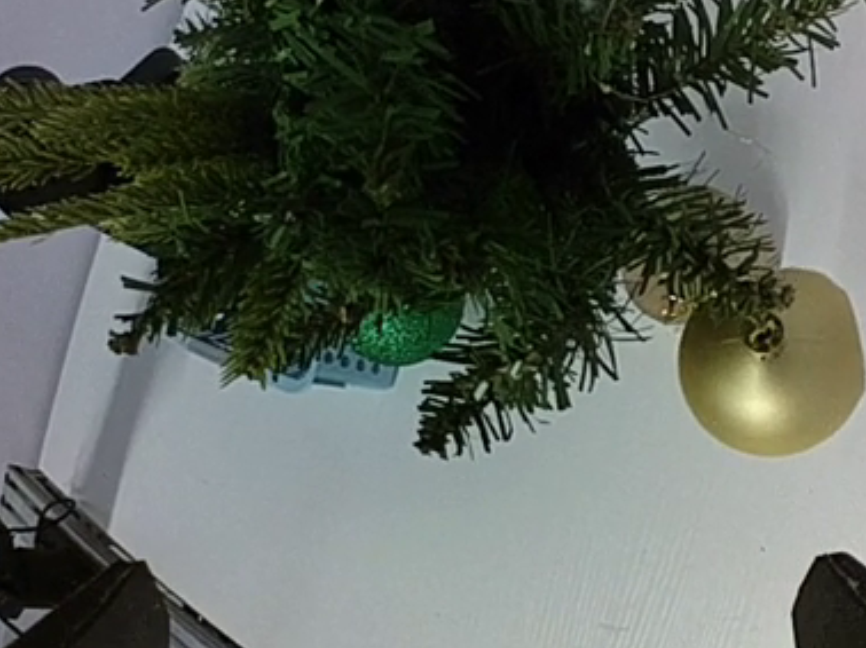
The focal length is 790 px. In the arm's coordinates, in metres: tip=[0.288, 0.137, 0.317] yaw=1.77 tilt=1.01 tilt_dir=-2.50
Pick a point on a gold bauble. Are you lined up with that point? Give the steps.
Gold bauble: pixel (780, 399)
Spot straight below the gripper: (852, 526)
Gap right in the image ≈ 0.011 m (measured in the arm's xy plane; from this camera angle, the point appears left of the landing spot)
Gap up in the image ≈ 0.043 m
Image right, in the arm's axes = (cos(yaw), sin(yaw)) = (cos(1.77), sin(1.77)) = (-0.198, 0.980)
Image up, in the arm's axes = (-sin(yaw), cos(yaw)) = (-0.980, -0.198)
Move = gap right × image right + gap up × image up = 0.011 × (-0.198, 0.980) + 0.043 × (-0.980, -0.198) = (-0.044, 0.002) m
New position = tip + move = (0.288, 0.137) + (-0.044, 0.002) = (0.244, 0.139) m
Length of the move = √((-0.044)² + 0.002²) = 0.044 m
Lined up (within 0.02 m)? 0.044 ≥ 0.02, so no
